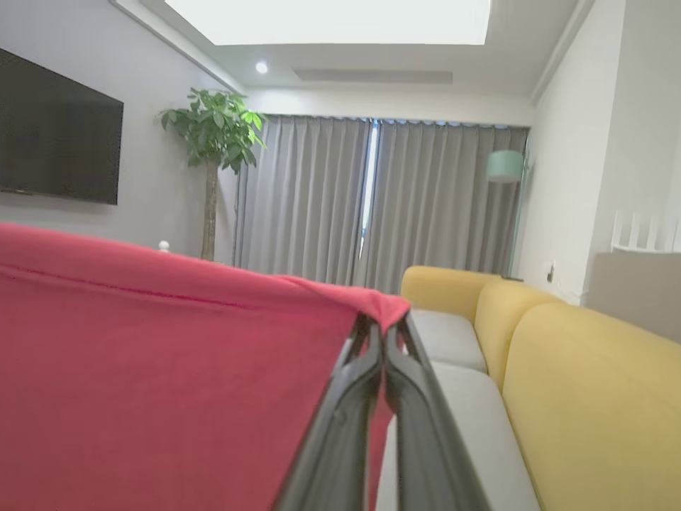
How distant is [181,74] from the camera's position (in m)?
3.126

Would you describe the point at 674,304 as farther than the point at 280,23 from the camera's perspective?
No

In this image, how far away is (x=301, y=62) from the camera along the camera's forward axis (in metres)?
3.242

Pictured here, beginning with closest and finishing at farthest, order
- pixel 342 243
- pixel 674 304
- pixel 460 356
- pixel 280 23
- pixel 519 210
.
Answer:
pixel 674 304 → pixel 460 356 → pixel 280 23 → pixel 519 210 → pixel 342 243

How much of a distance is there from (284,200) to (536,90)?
2551 millimetres

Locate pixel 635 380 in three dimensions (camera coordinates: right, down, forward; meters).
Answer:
(0.469, 0.197, 0.487)

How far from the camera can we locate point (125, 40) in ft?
8.607

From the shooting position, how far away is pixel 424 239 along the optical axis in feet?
11.107

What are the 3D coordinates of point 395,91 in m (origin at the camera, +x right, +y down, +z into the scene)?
(0.529, -1.560, 3.403)

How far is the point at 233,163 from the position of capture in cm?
312.8

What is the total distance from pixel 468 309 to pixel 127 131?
9.001ft

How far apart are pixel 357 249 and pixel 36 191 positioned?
239.6 centimetres

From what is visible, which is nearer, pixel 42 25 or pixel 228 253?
pixel 42 25

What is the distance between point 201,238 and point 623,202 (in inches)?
129.68

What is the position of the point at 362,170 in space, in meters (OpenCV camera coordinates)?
(0.231, -0.845, 3.571)

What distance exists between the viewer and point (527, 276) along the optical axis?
2.372m

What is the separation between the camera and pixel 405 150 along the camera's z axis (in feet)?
11.300

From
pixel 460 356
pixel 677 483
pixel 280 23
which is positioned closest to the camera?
pixel 677 483

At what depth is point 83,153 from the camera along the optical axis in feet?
7.611

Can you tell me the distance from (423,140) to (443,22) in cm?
112.5

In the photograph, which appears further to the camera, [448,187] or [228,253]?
[228,253]

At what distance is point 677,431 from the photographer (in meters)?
0.357

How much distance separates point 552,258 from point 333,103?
103.14 inches
